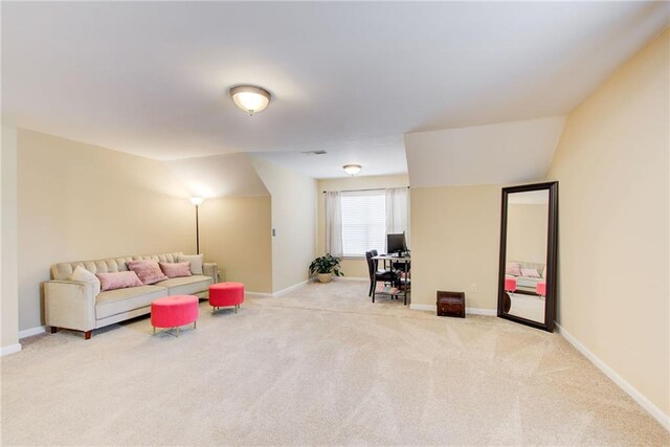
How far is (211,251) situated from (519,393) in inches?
218

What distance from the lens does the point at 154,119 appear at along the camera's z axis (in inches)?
137

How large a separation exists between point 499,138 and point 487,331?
7.90ft

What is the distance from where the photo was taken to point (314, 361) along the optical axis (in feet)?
9.79

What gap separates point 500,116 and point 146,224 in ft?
18.2

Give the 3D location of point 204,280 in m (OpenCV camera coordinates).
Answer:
(-2.22, 0.96, 5.32)

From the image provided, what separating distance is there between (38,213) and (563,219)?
6.31m

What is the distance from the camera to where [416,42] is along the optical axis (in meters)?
2.09

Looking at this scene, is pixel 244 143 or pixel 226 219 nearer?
pixel 244 143

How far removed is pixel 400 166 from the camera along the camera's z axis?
6273 mm

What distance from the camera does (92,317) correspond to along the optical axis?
3645 mm

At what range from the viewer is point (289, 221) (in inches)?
254

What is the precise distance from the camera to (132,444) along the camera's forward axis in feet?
6.07

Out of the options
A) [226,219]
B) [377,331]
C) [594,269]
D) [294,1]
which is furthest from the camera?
[226,219]

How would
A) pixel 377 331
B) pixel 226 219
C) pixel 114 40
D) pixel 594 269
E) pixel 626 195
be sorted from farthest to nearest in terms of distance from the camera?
pixel 226 219
pixel 377 331
pixel 594 269
pixel 626 195
pixel 114 40

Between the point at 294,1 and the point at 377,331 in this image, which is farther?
the point at 377,331

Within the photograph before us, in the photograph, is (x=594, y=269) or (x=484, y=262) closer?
(x=594, y=269)

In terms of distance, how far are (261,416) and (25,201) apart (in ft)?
13.0

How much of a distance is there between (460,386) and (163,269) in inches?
187

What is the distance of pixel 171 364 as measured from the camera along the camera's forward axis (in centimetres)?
293

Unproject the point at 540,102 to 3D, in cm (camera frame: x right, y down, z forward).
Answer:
(205, -121, 312)

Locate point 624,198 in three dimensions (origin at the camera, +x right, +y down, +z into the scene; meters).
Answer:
(2.26, -0.20, 2.44)

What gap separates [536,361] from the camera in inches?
116
